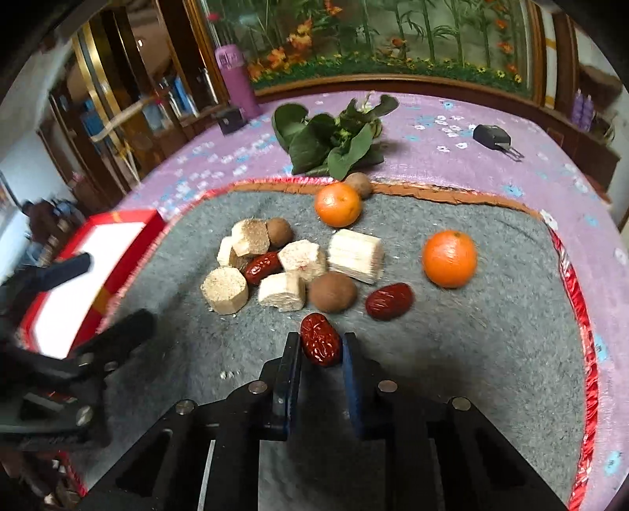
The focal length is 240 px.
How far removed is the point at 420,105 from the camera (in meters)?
0.374

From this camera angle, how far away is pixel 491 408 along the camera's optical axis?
8.9cm

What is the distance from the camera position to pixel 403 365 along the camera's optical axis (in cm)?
11.8

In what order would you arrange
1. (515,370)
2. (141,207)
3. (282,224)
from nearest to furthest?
1. (515,370)
2. (282,224)
3. (141,207)

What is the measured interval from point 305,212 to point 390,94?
0.491m

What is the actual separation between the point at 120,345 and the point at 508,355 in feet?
0.665

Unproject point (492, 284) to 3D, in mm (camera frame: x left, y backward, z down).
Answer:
(-116, -130, 3)

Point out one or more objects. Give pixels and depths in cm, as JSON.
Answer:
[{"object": "grey mat", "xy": [491, 353], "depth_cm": 10.6}, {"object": "red date", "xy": [320, 344], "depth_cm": 11.1}, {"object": "purple flowered cloth", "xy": [491, 168], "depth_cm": 21.4}, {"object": "purple bottle", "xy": [235, 79], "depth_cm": 41.5}, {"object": "small black box", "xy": [231, 119], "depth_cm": 44.0}, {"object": "black charger", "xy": [493, 137], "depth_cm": 22.9}]

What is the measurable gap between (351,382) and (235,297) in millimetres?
98

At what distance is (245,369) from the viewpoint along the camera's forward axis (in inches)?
5.17

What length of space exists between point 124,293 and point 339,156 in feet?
0.871

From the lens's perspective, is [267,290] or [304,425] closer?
[304,425]

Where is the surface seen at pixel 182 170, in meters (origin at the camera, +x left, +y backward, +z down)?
(0.267, -0.393, -0.218)

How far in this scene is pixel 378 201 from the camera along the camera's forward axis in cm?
19.0

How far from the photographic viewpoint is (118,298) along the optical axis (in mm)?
192

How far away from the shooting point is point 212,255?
0.194 meters

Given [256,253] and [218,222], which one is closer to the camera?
[256,253]

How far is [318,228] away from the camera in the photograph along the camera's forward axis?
18.9 centimetres
